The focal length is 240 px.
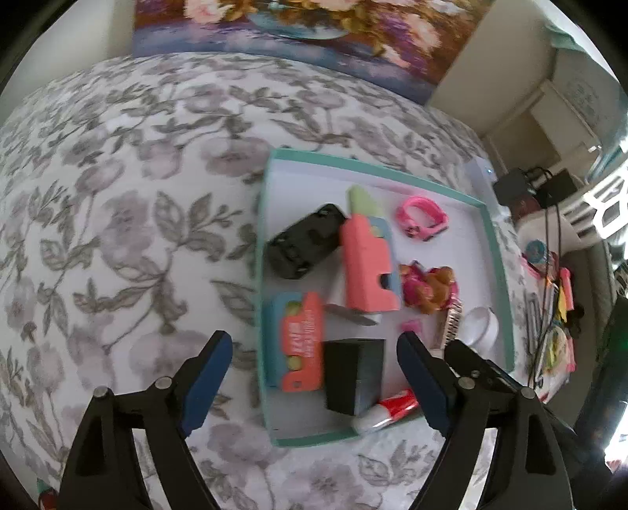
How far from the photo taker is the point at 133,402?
5.2 centimetres

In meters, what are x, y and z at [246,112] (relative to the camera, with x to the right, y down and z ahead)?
(-0.078, -0.182, 0.230)

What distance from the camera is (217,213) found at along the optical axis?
0.621 ft

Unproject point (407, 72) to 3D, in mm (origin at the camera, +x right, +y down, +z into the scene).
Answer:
(171, -358, 303)

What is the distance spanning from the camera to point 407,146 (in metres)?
0.293

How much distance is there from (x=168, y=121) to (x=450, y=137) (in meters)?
0.464

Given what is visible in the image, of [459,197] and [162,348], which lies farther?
[459,197]

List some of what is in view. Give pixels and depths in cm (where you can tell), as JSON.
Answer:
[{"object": "red glue bottle", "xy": [387, 412], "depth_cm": 14.6}, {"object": "pink-and-blue block", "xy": [369, 267], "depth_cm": 15.6}, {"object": "black car", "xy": [304, 241], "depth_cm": 17.5}, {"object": "black box", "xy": [353, 377], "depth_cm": 14.1}, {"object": "orange pack", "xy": [302, 341], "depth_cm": 15.6}, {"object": "teal-rimmed tray", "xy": [261, 274]}]

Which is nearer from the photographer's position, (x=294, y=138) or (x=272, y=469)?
(x=272, y=469)

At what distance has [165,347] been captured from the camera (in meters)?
0.148

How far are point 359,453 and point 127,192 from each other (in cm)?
31.6

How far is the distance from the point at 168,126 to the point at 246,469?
13.39 inches

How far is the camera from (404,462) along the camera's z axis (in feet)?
0.547

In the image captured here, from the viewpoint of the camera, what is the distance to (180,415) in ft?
0.169

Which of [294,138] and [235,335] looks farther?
[294,138]

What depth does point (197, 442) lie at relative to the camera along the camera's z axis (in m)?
0.132

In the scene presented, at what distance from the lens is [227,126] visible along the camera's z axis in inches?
8.52

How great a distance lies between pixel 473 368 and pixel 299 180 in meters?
0.210
